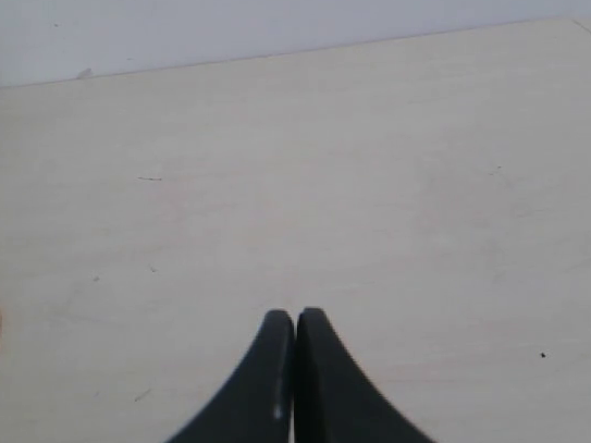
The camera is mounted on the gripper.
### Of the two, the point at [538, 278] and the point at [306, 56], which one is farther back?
point at [306, 56]

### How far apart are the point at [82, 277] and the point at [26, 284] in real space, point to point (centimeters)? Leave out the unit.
3.8

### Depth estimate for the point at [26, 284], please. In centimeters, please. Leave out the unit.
37.9

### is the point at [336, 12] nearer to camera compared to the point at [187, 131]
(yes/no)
No

